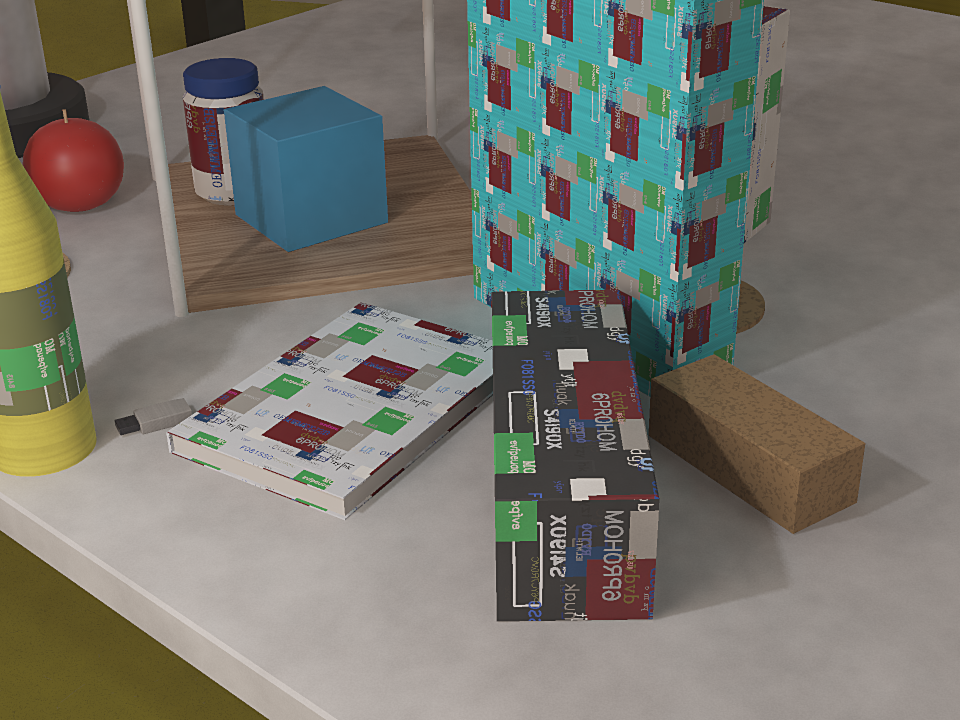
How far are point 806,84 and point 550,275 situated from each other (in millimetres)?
563

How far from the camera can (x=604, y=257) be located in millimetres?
835

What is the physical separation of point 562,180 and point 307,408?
0.671ft

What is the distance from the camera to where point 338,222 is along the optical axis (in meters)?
1.02

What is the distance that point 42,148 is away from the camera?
1.06 metres

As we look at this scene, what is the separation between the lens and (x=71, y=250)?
1040 mm

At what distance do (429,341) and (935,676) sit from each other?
376mm

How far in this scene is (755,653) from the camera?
25.47 inches

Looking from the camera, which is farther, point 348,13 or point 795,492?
point 348,13

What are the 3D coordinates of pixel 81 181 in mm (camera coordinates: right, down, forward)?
(-303, -136, 1063)

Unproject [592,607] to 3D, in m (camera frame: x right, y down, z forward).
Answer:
(0.053, 0.117, 0.664)

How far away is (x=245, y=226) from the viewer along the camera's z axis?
41.06 inches

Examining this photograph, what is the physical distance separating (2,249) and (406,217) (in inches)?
15.31

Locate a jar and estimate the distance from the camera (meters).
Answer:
[208,120], 1.038 meters

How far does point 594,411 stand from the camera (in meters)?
0.70

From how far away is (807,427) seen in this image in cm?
74.0

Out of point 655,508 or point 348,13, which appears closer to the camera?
point 655,508

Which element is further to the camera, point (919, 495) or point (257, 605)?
point (919, 495)
